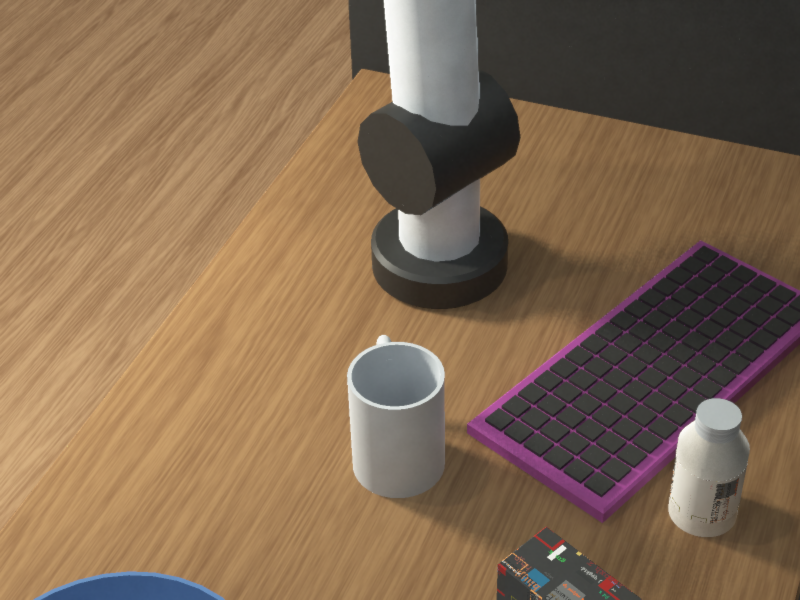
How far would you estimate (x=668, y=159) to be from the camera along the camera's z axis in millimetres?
1369

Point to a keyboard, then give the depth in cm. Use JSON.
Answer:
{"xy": [643, 378], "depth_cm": 112.3}

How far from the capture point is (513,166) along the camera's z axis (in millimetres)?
1366

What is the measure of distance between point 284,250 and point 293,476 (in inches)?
10.53

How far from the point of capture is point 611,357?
114.2cm

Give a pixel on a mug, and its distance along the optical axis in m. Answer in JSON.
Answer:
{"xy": [398, 434], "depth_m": 1.015}

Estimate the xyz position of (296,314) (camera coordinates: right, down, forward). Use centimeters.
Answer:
(-8.6, 1.2, 121.4)

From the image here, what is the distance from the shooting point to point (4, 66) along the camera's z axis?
287.4cm

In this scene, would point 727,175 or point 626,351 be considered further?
point 727,175

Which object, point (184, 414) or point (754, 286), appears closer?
point (184, 414)

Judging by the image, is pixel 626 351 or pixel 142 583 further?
pixel 626 351

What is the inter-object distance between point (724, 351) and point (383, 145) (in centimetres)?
31.4

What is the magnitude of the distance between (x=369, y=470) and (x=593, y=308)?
27.1 cm

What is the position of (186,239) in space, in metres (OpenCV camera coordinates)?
(-0.359, -0.102, 2.445)

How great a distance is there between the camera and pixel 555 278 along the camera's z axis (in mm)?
1242

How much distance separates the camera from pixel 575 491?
1.042 m

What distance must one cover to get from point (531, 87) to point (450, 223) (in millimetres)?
306

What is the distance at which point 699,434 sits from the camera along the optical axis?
0.981m

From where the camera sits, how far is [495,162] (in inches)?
45.87
